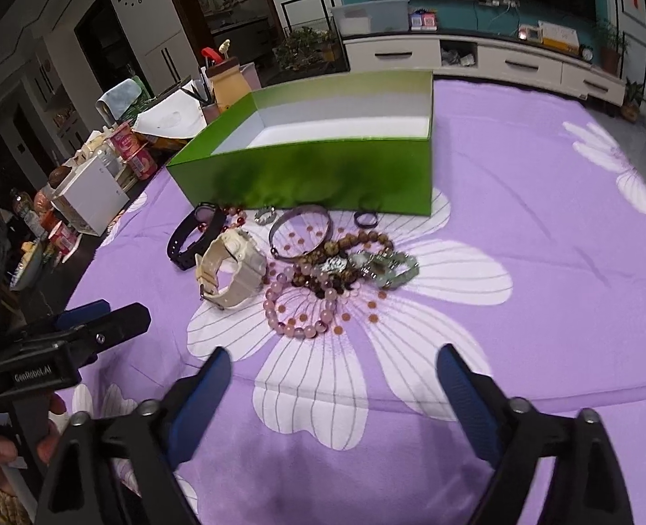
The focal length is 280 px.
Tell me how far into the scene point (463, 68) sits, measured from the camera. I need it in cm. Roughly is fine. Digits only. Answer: 128
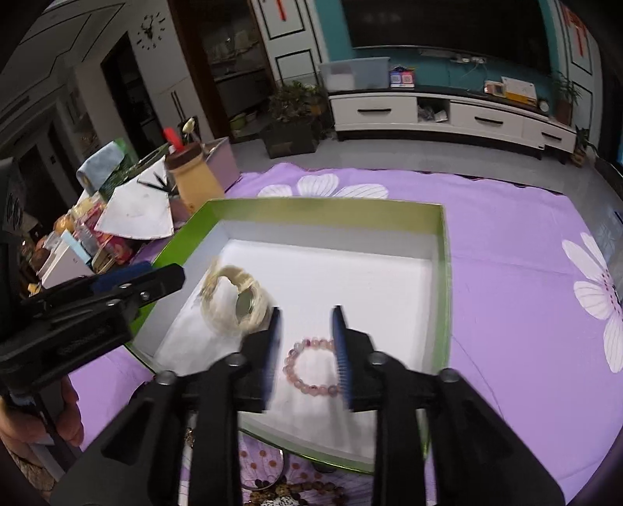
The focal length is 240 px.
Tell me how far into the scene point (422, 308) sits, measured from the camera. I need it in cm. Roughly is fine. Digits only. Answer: 20
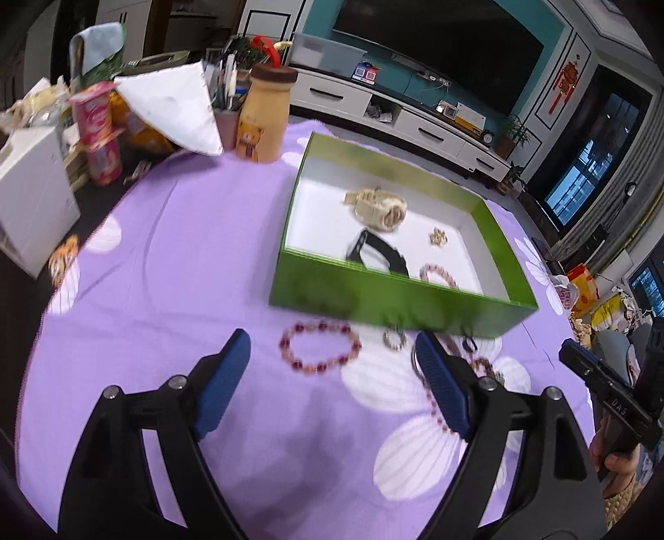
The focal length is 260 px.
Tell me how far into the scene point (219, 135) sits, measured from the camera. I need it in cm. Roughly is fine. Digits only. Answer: 31
